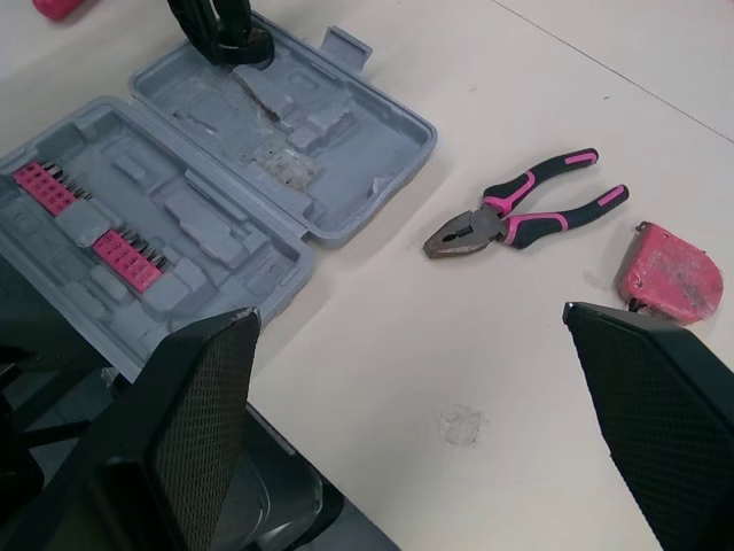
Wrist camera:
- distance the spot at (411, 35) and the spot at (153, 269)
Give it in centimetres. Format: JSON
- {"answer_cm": 29.2}
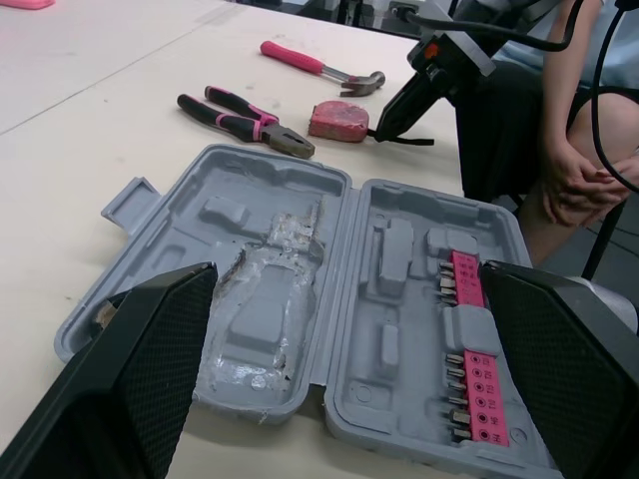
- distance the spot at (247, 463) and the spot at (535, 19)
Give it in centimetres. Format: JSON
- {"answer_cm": 36.5}
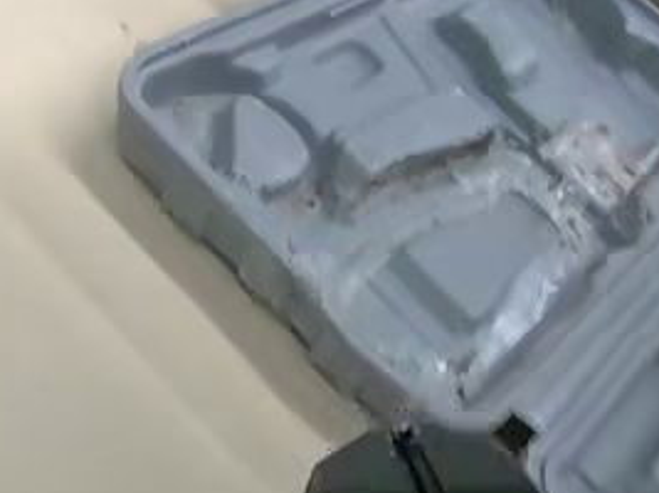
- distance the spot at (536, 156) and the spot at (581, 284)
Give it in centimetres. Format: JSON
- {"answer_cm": 4.6}
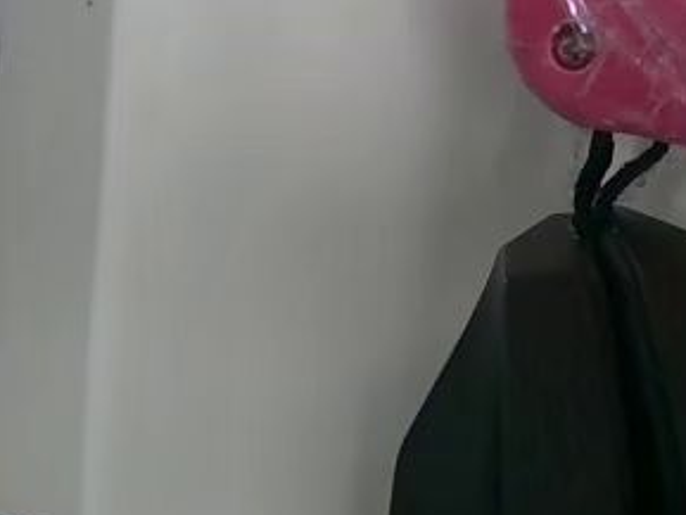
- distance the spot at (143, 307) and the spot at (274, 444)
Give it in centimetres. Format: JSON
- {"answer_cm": 2.4}
